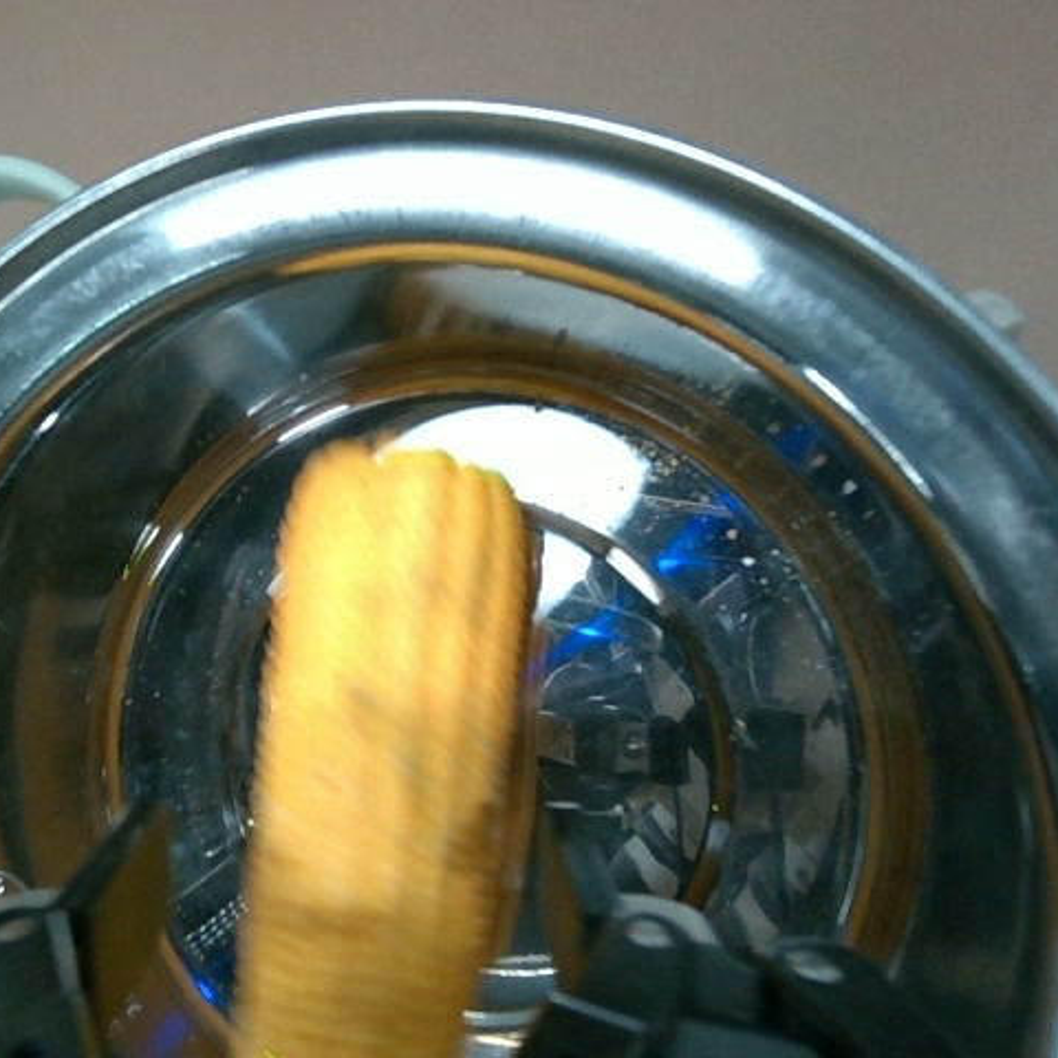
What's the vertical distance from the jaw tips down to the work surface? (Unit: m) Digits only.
0.102

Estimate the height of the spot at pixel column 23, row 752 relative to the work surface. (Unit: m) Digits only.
0.089

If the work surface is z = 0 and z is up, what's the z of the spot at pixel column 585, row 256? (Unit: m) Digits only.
0.129

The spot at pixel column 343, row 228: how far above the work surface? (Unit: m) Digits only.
0.131

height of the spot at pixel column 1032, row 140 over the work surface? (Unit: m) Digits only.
0.000

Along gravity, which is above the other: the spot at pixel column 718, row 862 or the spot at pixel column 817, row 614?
spot at pixel column 817, row 614

